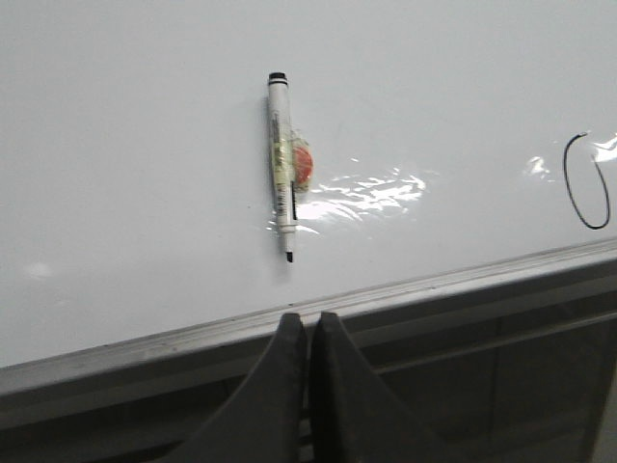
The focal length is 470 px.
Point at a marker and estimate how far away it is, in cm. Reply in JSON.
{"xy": [281, 149], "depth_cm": 33.9}
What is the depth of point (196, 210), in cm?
35.4
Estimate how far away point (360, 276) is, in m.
0.367
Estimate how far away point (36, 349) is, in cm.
33.6
